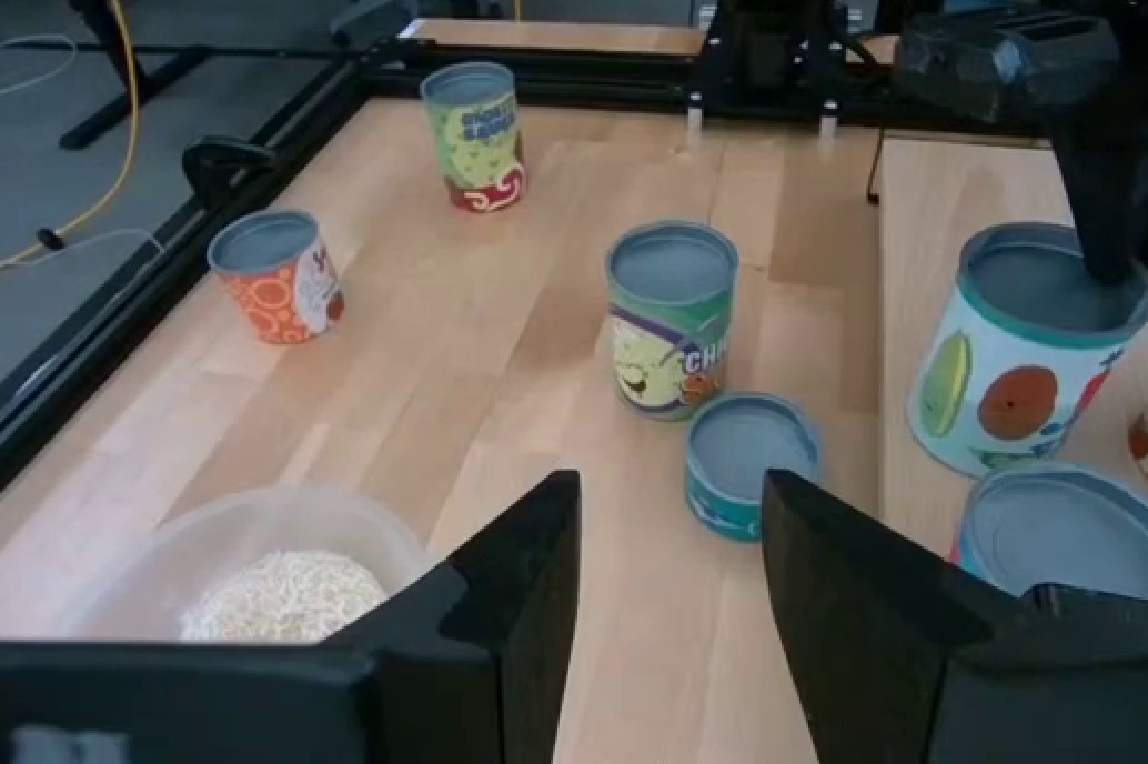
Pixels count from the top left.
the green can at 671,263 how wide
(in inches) 2.3 in.
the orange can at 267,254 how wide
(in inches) 2.3 in.
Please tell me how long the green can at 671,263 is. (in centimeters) 10.3 cm.
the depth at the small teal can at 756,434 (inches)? 13.6 in.
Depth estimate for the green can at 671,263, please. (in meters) 0.354 m.
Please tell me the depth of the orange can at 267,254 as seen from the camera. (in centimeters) 43.1 cm.
